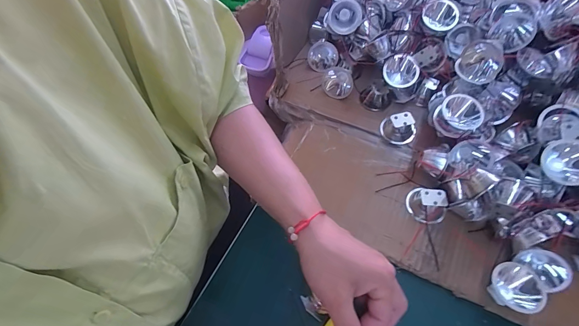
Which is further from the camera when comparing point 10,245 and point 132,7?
point 132,7

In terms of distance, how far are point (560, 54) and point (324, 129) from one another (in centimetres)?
26.8

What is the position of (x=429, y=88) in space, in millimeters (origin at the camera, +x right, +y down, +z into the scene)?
(189, -101, 417)

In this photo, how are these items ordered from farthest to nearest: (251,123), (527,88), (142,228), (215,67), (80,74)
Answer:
1. (527,88)
2. (251,123)
3. (215,67)
4. (142,228)
5. (80,74)

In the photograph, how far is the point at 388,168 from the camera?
384 mm

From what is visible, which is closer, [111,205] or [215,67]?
[111,205]

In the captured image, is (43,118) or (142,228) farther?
(142,228)

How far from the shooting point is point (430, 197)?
340 millimetres

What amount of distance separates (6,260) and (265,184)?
0.607 feet

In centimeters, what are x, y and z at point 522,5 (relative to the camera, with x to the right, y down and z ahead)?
(26.1, -17.6, 34.5)

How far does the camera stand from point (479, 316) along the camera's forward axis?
0.980ft

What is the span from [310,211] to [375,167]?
6.11 inches

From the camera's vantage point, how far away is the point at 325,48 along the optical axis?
458mm

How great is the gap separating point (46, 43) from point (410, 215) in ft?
1.145

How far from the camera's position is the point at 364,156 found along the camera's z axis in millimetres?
398

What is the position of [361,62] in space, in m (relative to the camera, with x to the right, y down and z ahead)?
(0.103, -0.143, 0.441)

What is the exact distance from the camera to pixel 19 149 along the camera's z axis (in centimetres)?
14.6

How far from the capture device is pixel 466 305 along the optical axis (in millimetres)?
304

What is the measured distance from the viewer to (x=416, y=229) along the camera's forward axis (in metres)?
0.342

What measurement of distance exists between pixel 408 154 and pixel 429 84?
10.5 cm

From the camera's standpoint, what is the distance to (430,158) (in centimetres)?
35.6

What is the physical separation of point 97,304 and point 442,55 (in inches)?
18.01

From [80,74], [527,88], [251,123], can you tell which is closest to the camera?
[80,74]
